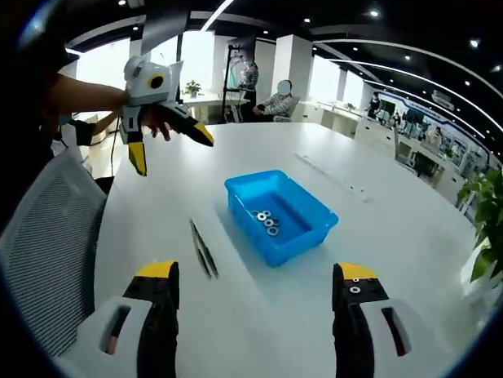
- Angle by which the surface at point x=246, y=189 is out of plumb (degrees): 6
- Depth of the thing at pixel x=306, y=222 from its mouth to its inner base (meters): 0.050
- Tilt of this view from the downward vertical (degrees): 56
